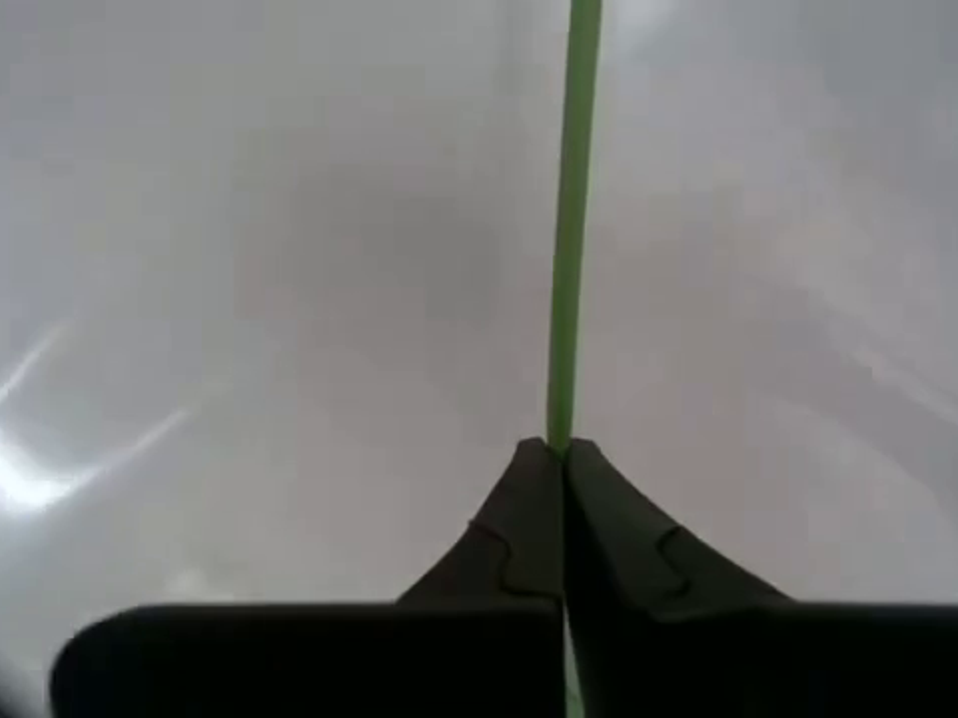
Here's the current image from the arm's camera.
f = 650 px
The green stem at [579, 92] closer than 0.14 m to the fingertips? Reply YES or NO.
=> YES
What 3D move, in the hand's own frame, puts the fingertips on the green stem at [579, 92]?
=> right: 0.007 m, up: 0.061 m and forward: 0.058 m
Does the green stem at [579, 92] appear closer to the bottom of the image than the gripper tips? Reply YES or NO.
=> NO
